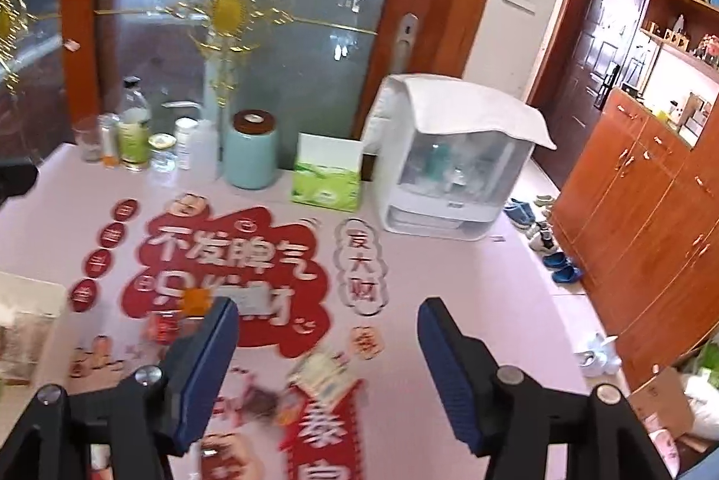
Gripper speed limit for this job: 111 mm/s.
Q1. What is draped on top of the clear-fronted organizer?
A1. A white cloth

Q2. is the green tissue box at (327, 181) over 30 cm wide
A2. No

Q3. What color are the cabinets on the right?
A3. Reddish brown

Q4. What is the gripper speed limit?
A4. 111 mm/s

Q5. What's the minimum gripper opening that fits around the teal canister at (253, 151)? In centimeters, please. Round it.
A5. 10

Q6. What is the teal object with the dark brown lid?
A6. A canister

Q7. What is the real-world size of the teal canister at (253, 151) at its longest? In centimeters, please. Round it.
A7. 16

